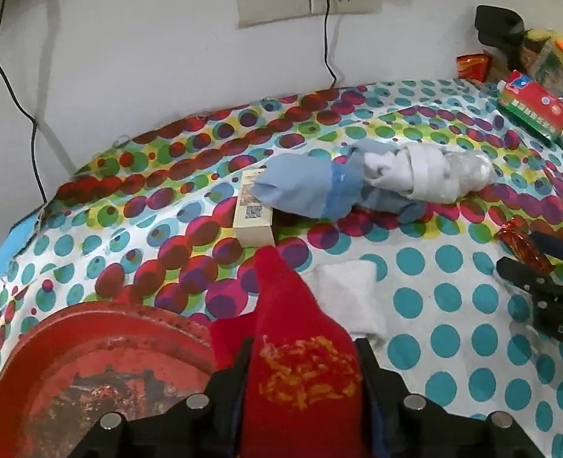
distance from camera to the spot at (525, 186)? 24.8 cm
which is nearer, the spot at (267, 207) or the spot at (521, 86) The spot at (267, 207)
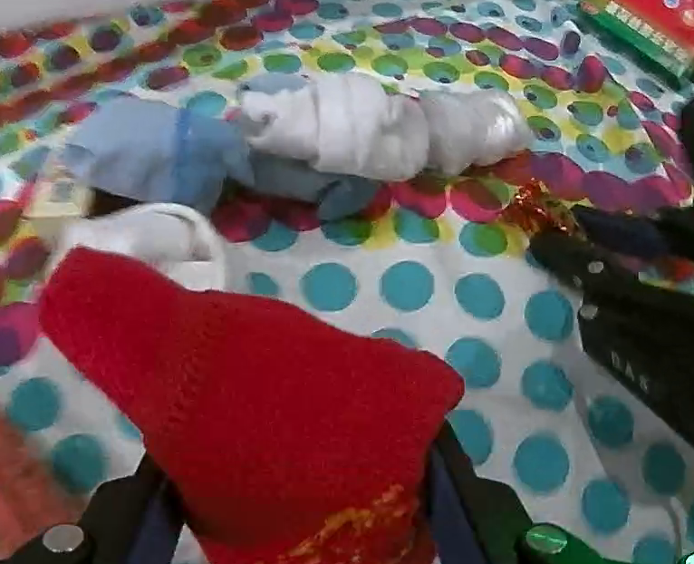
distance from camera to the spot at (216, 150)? 20.7 cm
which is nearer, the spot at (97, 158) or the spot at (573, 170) The spot at (97, 158)
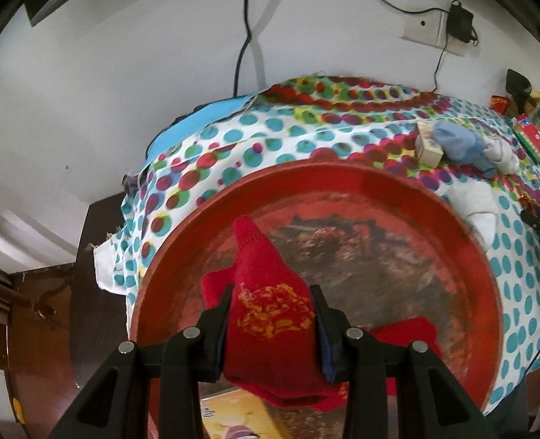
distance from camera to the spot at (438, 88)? 30.7 cm
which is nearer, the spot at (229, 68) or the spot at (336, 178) The spot at (336, 178)
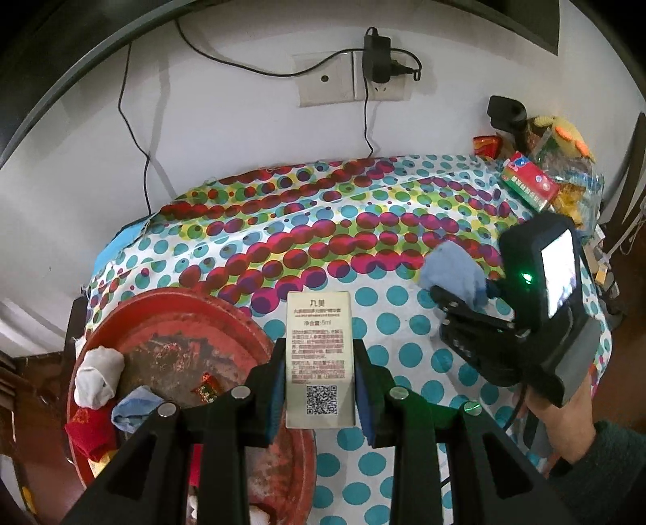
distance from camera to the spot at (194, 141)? 30.1 cm
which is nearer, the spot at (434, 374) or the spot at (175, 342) The spot at (434, 374)
